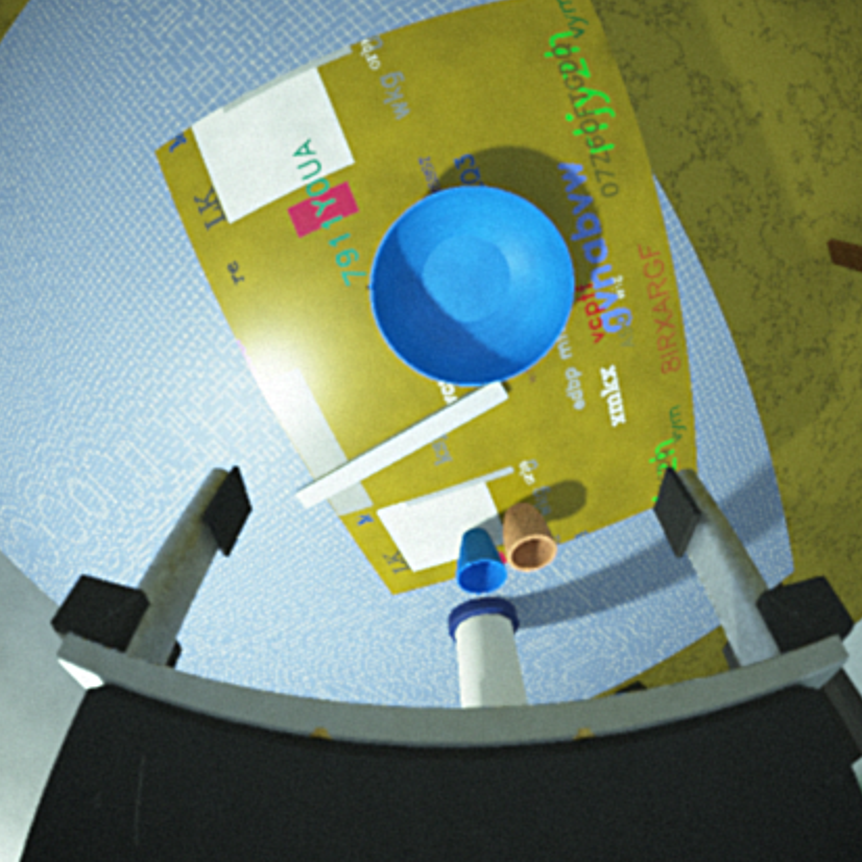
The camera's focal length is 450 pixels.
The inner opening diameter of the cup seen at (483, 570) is 1.9in.
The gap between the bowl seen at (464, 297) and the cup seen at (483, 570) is 6.9in.
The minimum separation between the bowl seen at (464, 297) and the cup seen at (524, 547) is 6.0in.
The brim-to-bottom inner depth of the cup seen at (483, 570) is 2.0in.
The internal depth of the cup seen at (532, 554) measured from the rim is 2.1in.
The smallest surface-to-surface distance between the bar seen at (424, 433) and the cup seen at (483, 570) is 4.5in.
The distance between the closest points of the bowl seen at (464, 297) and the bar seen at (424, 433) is 1.3in.
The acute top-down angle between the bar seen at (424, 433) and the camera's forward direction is 61 degrees.
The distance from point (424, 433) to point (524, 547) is 6.3in.
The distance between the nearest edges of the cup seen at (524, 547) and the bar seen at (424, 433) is 4.3in.
